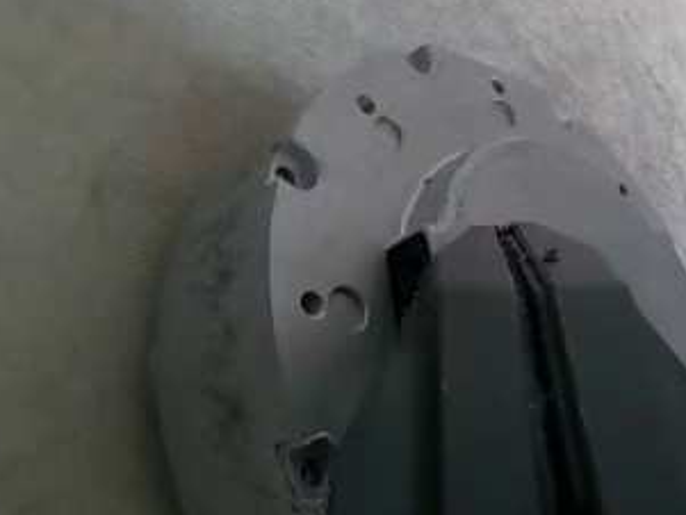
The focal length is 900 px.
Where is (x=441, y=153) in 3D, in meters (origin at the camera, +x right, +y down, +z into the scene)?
(0.014, -0.014, 0.123)

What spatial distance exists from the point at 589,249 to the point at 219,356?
4.2 centimetres

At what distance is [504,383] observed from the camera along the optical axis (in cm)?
7.1

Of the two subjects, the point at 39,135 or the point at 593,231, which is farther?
the point at 593,231

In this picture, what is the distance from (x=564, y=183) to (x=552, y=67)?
7.0cm

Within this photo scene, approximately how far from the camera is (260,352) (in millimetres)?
93

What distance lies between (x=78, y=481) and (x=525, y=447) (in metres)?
0.052

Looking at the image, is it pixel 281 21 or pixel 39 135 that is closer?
pixel 39 135

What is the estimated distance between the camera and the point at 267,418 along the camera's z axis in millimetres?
91

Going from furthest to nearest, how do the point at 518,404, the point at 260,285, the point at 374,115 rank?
the point at 374,115 → the point at 260,285 → the point at 518,404

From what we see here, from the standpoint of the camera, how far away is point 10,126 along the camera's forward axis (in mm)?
105

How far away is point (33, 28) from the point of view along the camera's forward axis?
11.1cm

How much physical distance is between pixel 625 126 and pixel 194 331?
0.485ft

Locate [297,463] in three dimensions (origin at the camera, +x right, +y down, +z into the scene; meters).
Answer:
(-0.004, 0.020, 0.089)

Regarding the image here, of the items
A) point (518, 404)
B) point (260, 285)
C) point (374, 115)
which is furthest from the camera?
point (374, 115)

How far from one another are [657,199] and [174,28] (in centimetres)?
13.5

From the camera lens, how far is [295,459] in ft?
0.293

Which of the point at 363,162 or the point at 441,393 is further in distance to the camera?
the point at 363,162

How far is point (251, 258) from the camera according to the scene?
9.9cm

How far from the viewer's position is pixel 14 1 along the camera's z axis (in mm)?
111

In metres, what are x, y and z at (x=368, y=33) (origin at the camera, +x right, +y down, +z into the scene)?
(0.005, -0.039, 0.155)

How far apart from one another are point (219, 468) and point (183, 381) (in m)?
0.011

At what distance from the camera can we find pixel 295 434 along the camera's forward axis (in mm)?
89
